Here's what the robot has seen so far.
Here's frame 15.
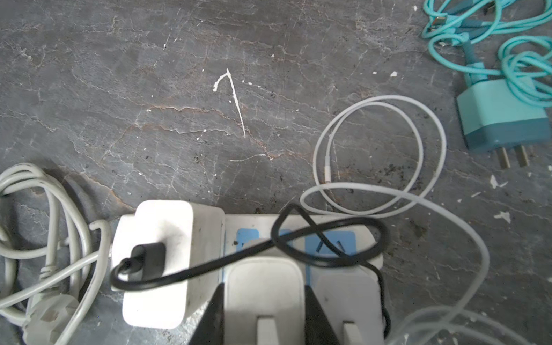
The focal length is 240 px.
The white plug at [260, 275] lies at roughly 8.3 cm from the camera.
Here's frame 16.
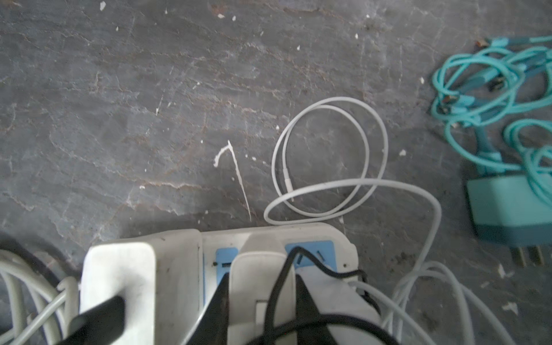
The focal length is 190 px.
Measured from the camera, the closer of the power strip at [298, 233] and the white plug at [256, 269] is the white plug.
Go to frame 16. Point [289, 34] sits 19.2 cm from the camera.
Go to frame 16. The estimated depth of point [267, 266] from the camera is 7.8 cm.
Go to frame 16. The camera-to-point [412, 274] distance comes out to 15.4 cm.
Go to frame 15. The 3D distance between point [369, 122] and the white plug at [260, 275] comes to 16.6 cm.
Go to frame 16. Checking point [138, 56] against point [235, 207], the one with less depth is point [235, 207].
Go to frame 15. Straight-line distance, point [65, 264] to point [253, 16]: 27.8 cm.
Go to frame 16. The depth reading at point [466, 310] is 14.8 cm.
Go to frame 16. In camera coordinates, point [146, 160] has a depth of 17.7 cm.
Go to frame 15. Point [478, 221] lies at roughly 18.6 cm from the camera.
